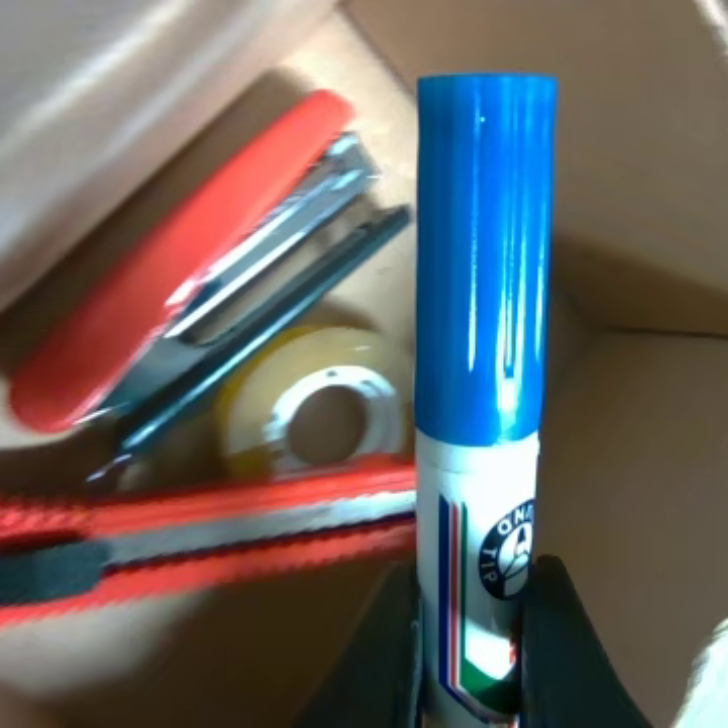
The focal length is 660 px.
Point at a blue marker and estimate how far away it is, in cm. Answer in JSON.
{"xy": [486, 114], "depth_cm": 6.6}
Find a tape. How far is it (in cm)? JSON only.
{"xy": [316, 401], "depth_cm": 17.2}
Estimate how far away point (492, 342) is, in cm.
7.1
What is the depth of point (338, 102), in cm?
15.9
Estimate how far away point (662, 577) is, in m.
0.143
